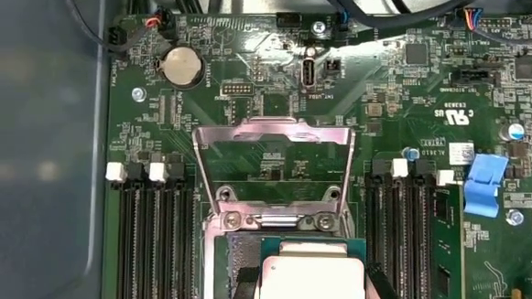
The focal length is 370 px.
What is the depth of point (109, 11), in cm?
19.2
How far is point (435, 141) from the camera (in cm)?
18.8
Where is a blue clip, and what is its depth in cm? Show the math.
Pixel: (487, 170)
Edge pixels: (478, 214), (489, 155)
Apparent size = √((489 − 478)² + (214 − 155)²) = 60 px
Actual size ≈ 3.0 cm
Distance = focal length × actual size ÷ apparent size = 370 × 3.0 ÷ 60 = 18.5 cm
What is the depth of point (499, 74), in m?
0.19
